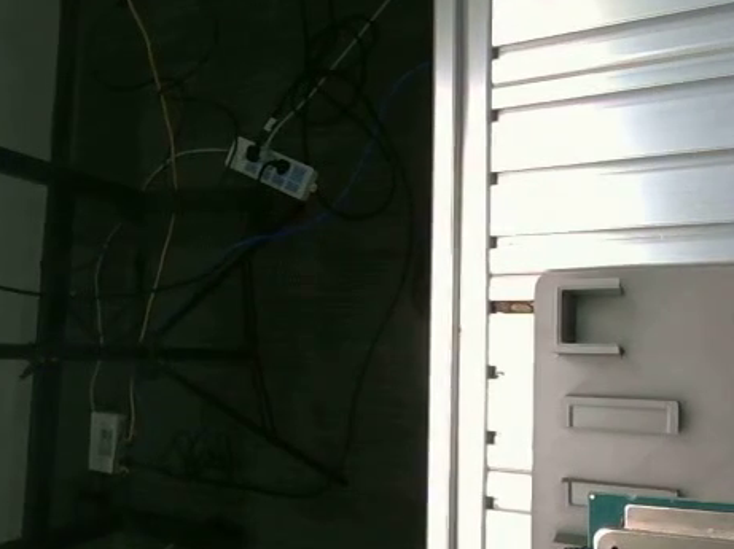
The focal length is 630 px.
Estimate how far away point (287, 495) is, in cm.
127.6
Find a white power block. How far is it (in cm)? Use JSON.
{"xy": [107, 424], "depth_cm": 150.0}
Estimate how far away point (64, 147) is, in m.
1.57
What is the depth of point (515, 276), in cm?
35.4
